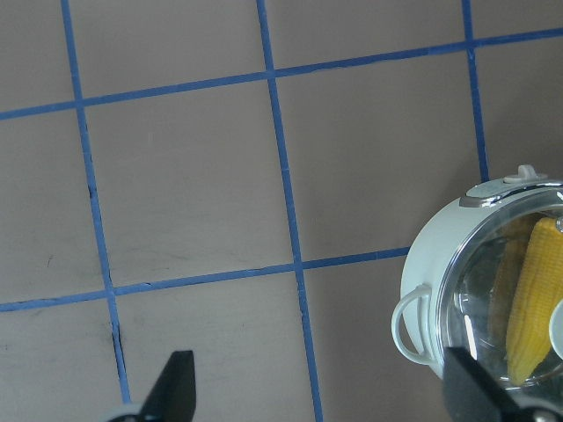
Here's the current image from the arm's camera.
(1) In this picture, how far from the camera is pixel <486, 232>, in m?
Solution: 0.382
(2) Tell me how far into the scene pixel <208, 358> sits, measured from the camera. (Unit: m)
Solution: 0.516
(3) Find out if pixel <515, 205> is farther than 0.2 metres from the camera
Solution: yep
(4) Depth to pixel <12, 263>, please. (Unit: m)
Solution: 0.515
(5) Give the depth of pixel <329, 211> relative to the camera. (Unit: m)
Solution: 0.505
